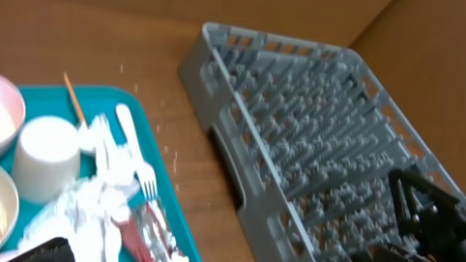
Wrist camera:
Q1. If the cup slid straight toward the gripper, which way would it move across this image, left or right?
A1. right

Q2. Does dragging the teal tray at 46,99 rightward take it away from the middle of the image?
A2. no

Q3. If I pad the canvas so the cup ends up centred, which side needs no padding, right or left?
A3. right

